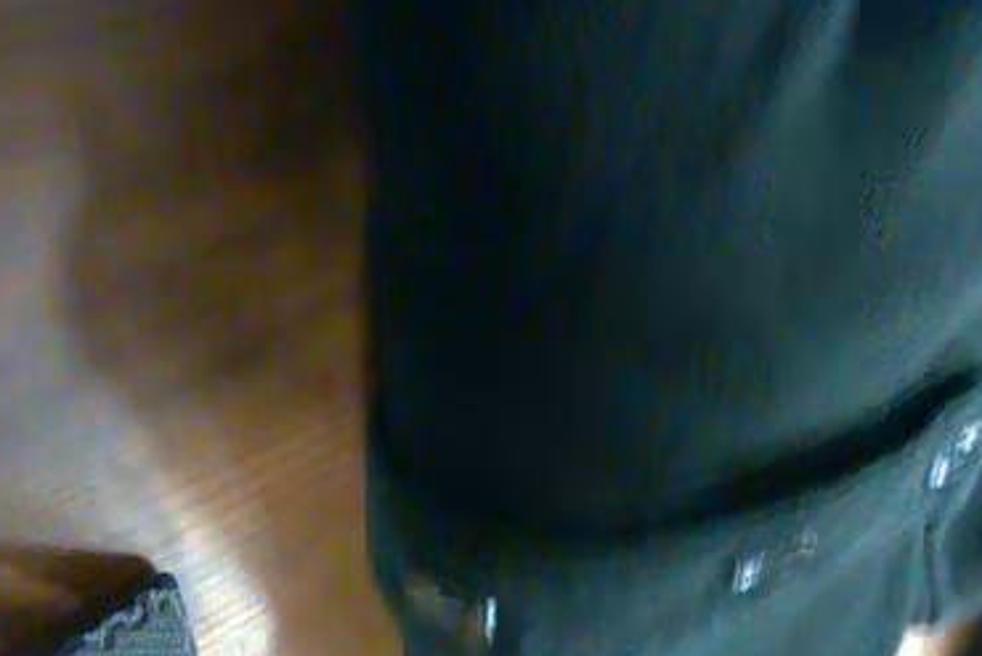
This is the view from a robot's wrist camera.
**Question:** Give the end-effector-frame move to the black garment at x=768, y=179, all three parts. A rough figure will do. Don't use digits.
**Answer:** right two centimetres, up five centimetres, forward one centimetre

